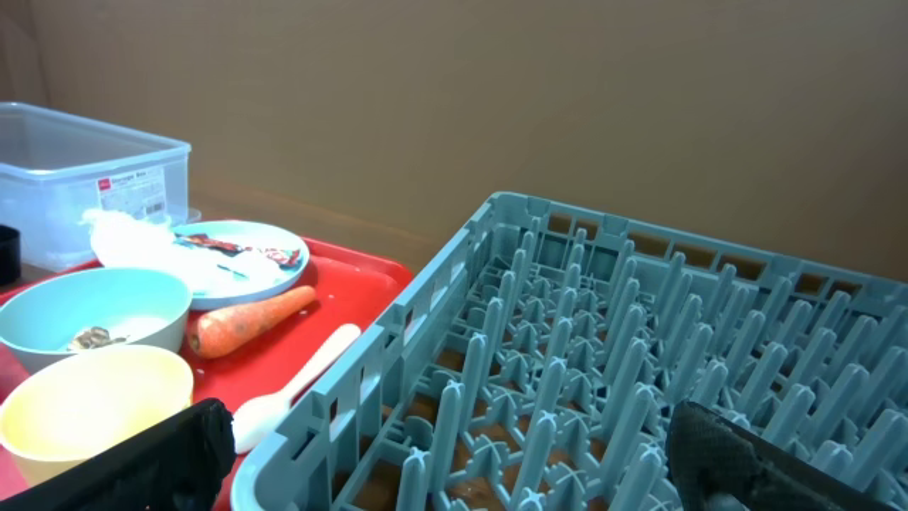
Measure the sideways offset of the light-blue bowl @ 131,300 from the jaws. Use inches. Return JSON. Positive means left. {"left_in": 10.9}
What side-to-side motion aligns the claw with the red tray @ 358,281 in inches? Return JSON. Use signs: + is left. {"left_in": 4.1}
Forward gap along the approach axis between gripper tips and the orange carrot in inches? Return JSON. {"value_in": 9.4}
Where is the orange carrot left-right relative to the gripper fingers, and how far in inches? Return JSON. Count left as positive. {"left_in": 6.9}
